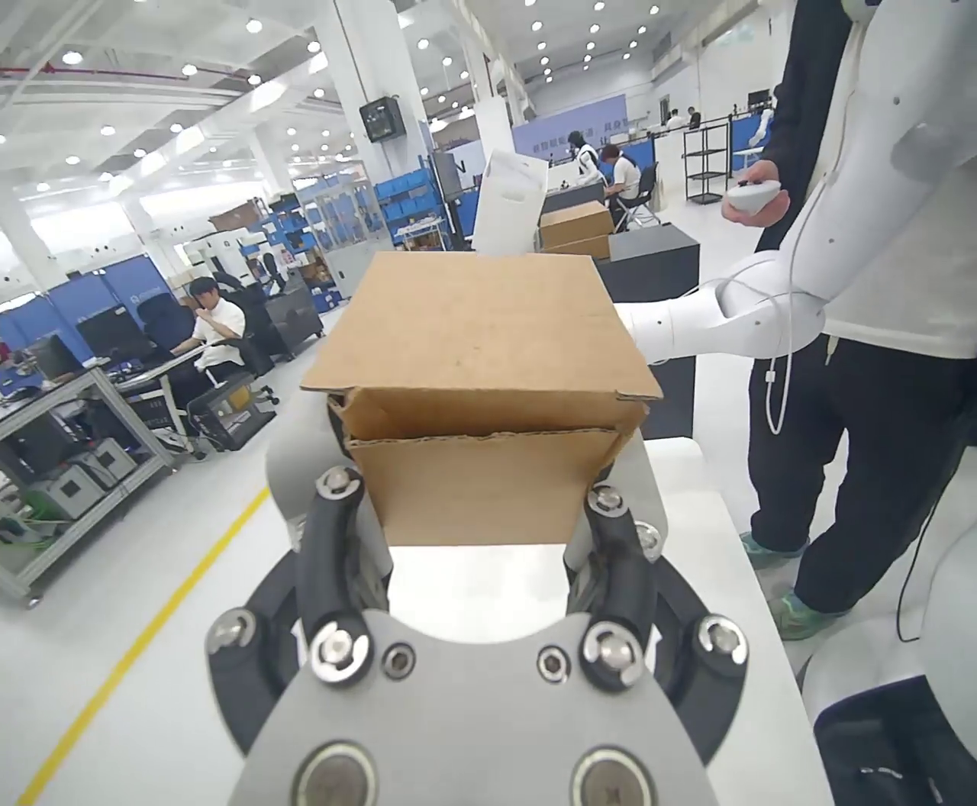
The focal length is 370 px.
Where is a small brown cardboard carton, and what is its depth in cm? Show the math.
Location: (483, 387)
Edge pixels: (328, 398), (650, 398)
Span in the image = 650 - 328 = 322 px
Actual span ≈ 7.5 cm
Depth = focal length · actual span / span in the image = 370 · 7.5 / 322 = 8.6 cm
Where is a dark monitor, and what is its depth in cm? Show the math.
Location: (110, 334)
Edge pixels: (97, 314), (132, 360)
Span in the image = √((132 - 97)² + (360 - 314)²) = 58 px
Actual span ≈ 35.4 cm
Depth = focal length · actual span / span in the image = 370 · 35.4 / 58 = 225.8 cm
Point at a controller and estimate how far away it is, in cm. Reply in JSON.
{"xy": [748, 197], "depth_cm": 53.9}
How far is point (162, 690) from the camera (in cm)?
124.7
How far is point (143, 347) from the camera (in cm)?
240.8
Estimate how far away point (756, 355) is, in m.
0.449
